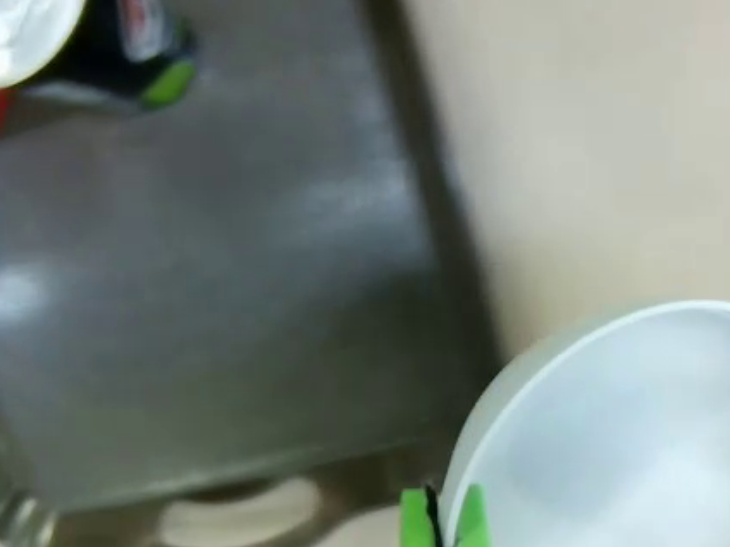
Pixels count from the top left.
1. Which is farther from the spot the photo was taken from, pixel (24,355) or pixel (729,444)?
pixel (24,355)
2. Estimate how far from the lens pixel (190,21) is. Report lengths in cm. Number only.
25.4
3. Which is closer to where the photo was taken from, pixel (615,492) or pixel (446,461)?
pixel (615,492)
